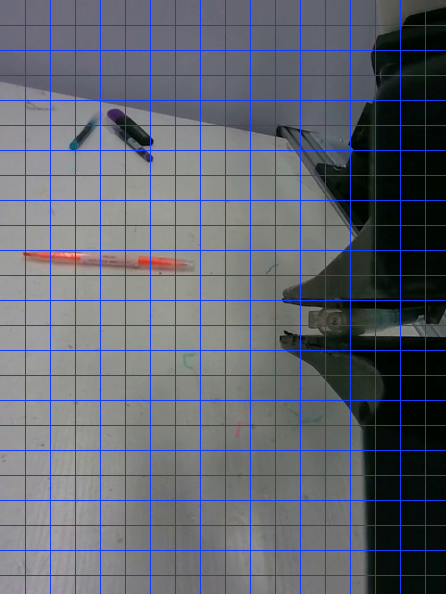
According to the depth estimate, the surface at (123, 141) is 21 inches from the camera.
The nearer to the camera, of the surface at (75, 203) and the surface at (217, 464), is the surface at (217, 464).
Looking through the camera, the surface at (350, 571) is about 7 inches away.
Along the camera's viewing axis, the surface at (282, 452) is 9 inches out.
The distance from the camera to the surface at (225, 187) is 19 inches.
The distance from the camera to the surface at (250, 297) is 13 inches.
